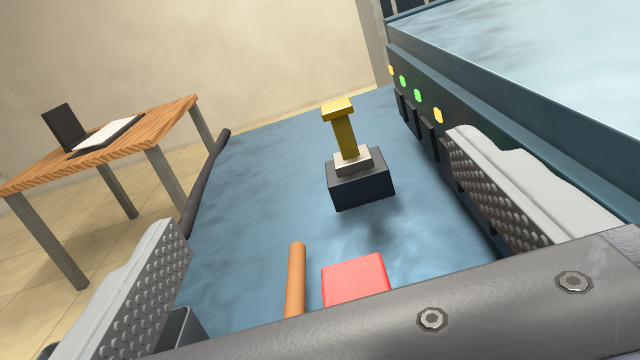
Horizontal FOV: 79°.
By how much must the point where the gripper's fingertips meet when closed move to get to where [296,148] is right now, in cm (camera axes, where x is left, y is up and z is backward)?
(4.8, 7.5, -70.3)

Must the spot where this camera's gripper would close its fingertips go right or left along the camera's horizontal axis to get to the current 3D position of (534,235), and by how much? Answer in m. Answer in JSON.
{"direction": "right", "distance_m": 0.053}

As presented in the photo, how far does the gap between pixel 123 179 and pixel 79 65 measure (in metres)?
1.28

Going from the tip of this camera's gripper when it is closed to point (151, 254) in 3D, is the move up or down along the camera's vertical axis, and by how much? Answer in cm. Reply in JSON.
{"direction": "down", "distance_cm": 1.9}

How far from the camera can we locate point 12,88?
423.3cm

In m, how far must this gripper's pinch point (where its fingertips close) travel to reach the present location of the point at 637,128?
0.14

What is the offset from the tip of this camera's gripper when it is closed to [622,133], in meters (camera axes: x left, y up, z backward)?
(-0.136, 0.027, -0.016)

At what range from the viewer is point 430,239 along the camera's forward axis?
1.504ft

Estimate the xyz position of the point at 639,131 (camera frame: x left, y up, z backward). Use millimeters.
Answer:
(-137, 21, -168)

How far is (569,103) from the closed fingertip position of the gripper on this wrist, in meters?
0.15

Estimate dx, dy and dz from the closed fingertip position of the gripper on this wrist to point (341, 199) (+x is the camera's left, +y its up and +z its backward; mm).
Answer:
(-34, -22, -408)

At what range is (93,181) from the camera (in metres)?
4.58

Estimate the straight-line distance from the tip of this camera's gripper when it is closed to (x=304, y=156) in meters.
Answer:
0.65

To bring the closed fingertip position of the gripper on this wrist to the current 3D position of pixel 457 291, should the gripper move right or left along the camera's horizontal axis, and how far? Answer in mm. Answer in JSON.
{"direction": "right", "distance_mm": 25}

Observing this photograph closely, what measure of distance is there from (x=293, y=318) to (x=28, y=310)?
3074 mm

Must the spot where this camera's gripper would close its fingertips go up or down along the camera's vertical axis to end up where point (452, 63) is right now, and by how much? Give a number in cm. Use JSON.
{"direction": "up", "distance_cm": 11.7}

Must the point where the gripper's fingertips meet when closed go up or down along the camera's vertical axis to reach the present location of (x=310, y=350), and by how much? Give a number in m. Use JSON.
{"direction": "down", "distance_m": 0.020}

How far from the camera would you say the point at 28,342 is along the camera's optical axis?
2.13 meters

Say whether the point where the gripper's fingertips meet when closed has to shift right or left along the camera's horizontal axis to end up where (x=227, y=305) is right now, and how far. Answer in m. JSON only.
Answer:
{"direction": "left", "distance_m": 0.108}

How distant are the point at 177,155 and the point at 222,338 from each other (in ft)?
15.17
